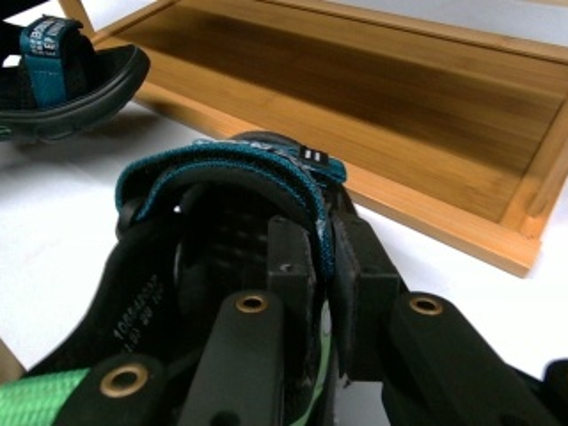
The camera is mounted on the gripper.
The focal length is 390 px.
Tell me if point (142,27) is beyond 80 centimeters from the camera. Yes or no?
No.

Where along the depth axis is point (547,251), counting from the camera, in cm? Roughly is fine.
20

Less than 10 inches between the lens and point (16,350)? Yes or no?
Yes.

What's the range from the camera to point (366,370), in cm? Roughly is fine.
8

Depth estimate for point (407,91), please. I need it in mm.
301

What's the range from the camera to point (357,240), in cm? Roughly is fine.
9

